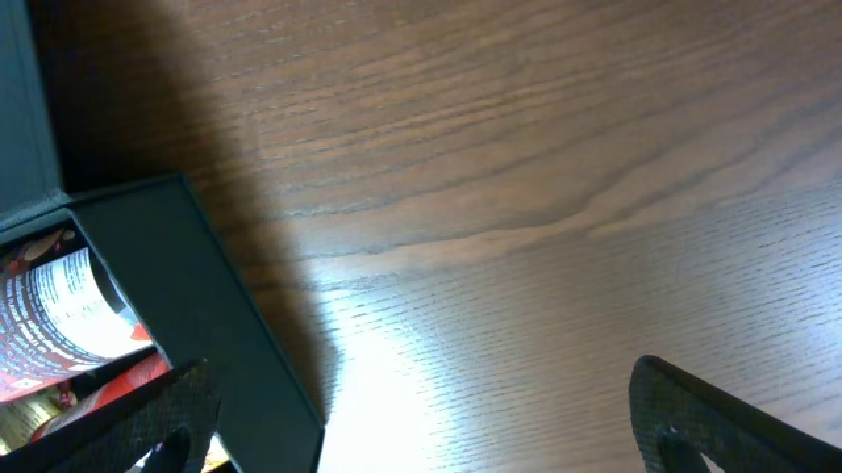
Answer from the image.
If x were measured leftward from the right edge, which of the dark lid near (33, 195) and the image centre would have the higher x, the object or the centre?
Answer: The object
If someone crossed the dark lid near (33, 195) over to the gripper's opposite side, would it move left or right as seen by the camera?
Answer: Right
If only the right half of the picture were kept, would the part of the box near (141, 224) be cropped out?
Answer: Yes
